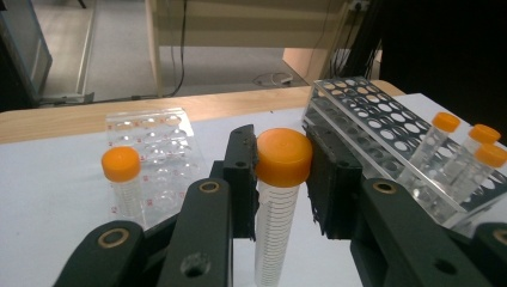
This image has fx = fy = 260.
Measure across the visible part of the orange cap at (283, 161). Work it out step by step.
True size ≈ 2.4 cm
Edge pixels: (283, 187), (285, 128)
Apparent size = sqrt((285 - 283)^2 + (187 - 128)^2) = 59 px
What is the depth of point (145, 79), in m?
1.749
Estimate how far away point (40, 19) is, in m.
2.271
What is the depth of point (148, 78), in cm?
177.3
